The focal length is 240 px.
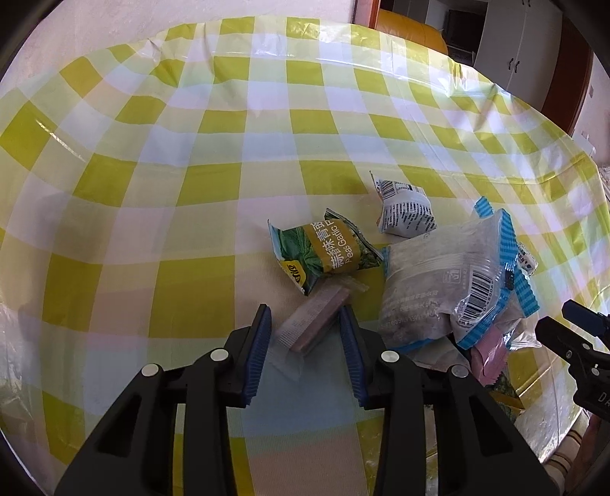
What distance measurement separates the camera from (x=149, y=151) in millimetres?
188

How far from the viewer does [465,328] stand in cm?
8.1

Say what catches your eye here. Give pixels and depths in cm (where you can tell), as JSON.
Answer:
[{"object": "tablecloth", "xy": [190, 190], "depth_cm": 18.5}, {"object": "yellow chair", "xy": [412, 28]}, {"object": "bar", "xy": [318, 318], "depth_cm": 12.3}, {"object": "green pea packet", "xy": [324, 253], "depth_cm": 13.4}]

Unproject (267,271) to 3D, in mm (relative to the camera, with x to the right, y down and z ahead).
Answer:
(-24, 11, 147)

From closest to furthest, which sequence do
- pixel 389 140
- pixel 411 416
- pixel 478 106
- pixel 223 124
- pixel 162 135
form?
pixel 411 416, pixel 162 135, pixel 223 124, pixel 389 140, pixel 478 106

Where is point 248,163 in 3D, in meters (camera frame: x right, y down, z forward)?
(-0.056, -0.088, 0.212)

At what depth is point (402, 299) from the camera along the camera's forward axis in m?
0.100

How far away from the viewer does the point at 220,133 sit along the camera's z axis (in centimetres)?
23.2

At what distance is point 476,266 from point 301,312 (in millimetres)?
92

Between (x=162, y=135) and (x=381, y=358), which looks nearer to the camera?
(x=381, y=358)

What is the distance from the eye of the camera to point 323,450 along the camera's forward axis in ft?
0.285

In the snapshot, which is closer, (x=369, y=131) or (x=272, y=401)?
(x=272, y=401)

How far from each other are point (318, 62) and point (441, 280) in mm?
376

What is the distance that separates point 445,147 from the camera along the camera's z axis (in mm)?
281

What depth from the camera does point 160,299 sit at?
0.418 ft

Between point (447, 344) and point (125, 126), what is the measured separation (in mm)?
340

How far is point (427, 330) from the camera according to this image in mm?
88

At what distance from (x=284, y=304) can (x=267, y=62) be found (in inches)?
13.73
